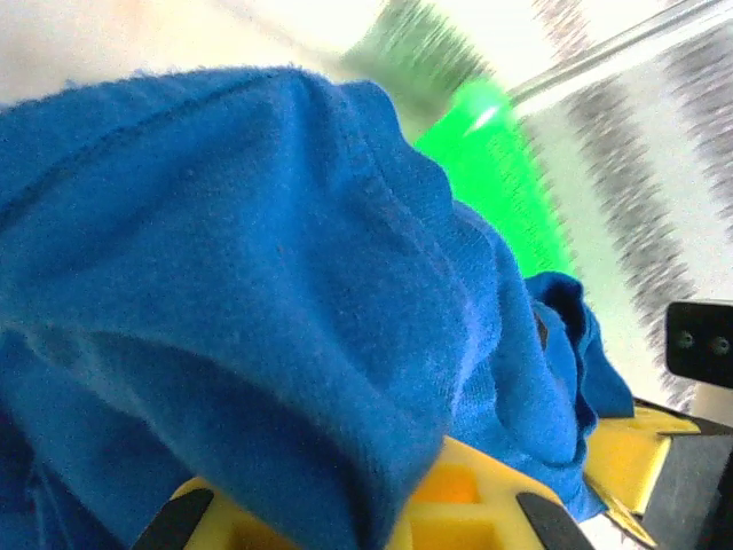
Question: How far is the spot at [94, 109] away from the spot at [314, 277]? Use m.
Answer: 0.044 m or so.

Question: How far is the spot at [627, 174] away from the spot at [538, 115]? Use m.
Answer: 0.165 m or so.

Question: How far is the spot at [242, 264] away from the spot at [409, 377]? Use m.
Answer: 0.030 m or so.

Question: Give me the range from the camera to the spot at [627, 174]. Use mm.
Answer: 662 mm or so.

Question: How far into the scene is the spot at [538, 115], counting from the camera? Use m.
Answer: It's 0.724 m away.

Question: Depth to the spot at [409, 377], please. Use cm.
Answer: Depth: 6.8 cm.

